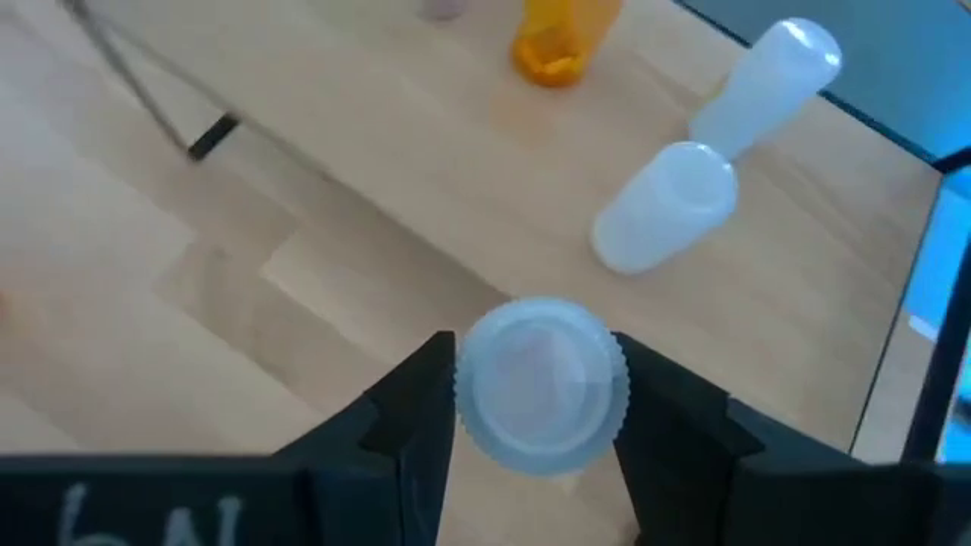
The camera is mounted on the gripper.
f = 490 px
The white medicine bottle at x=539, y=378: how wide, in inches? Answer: about 1.2 in
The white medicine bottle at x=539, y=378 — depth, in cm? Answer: about 8.7 cm
